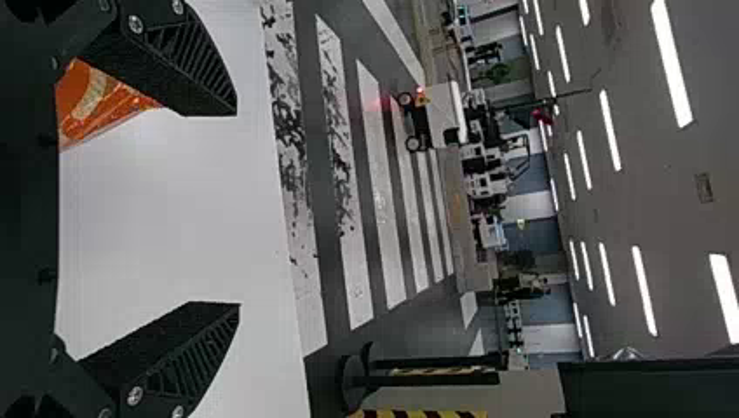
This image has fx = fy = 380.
Relative to the camera, the spot at pixel (328, 115) sits at a depth of 2.7 metres.
The range from the camera to the spot at pixel (344, 122) is 2.9 metres.
The distance between the lens and the spot at pixel (699, 208) is 3.4 metres.
